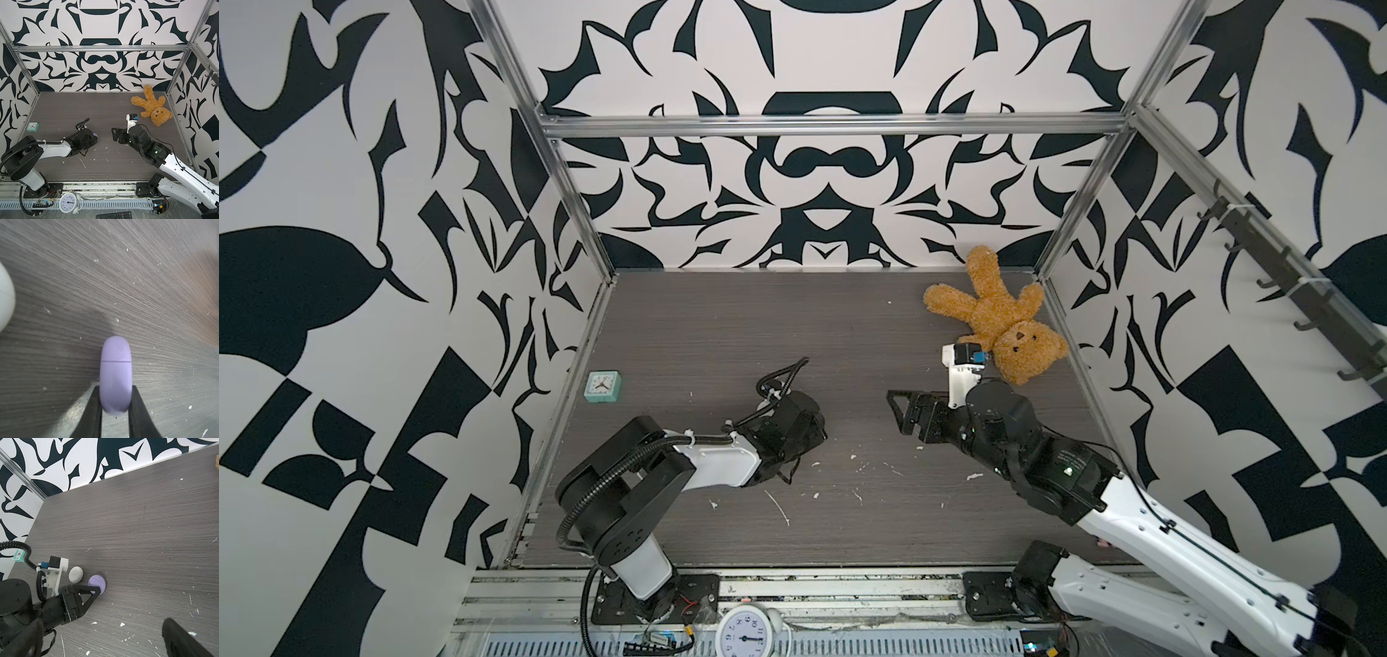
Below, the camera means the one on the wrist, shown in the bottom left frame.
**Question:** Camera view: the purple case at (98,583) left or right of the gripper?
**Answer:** left

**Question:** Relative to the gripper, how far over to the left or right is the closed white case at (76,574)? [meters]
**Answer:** left 0.082 metres

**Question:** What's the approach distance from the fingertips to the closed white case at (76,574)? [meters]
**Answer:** 0.273 metres

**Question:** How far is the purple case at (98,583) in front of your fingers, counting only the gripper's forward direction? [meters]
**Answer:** 0.213 metres

